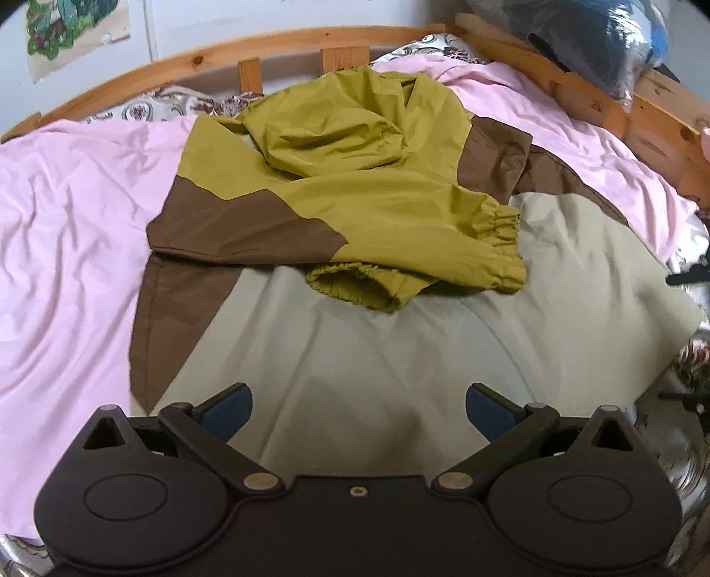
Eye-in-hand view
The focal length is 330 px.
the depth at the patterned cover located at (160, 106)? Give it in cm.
About 47.2 cm
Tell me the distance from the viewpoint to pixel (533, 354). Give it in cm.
About 23.9 cm
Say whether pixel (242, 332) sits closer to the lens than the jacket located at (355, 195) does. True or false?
True
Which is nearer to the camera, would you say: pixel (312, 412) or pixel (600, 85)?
Pixel (312, 412)
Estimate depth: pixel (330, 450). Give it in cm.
About 19.1 cm
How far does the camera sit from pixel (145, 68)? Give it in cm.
About 43.6 cm
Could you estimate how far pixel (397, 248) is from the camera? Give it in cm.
About 26.3 cm
